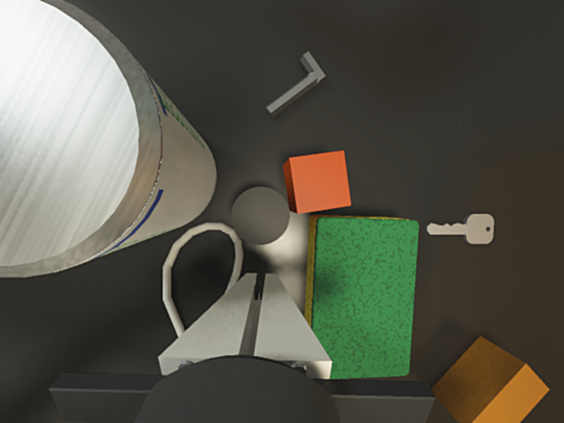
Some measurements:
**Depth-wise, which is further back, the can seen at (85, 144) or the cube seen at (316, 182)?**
The cube, by depth.

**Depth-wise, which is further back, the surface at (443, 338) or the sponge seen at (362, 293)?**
The surface at (443, 338), by depth.

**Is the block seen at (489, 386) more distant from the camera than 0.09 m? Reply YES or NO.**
YES

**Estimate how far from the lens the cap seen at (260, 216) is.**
Maybe 0.160 m.

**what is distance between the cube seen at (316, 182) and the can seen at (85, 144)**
Somewhere around 0.110 m.

